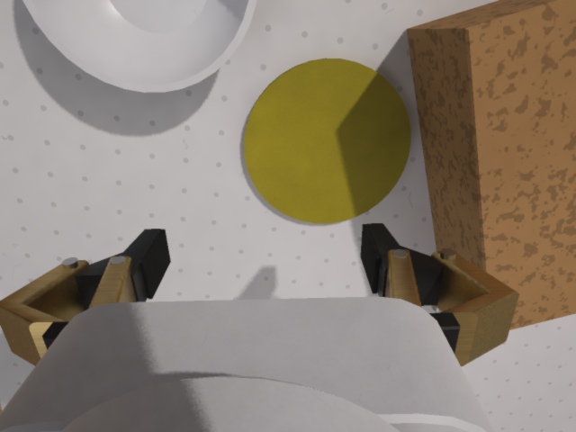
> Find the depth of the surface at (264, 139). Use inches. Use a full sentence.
From where the picture was taken, the surface at (264, 139) is about 7.7 inches away.
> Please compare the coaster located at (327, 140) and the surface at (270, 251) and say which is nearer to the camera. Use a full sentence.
Of the two, the coaster located at (327, 140) and the surface at (270, 251), the one nearest the camera is the coaster located at (327, 140).
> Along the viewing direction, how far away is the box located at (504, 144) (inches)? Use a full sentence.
The camera sees the box located at (504, 144) at a depth of 5.7 inches.
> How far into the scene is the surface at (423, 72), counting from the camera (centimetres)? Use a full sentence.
In this image, the depth of the surface at (423, 72) is roughly 17.6 centimetres.
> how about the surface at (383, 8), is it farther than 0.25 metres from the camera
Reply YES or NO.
NO
